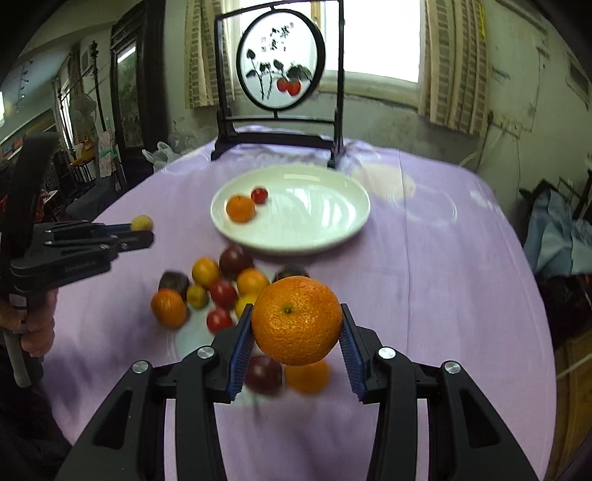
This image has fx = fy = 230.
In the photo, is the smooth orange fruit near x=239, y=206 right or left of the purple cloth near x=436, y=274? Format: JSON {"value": "left"}
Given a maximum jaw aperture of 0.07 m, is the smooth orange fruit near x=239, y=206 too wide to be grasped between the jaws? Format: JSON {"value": false}
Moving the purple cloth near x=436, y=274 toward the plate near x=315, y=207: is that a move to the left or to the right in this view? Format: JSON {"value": "left"}
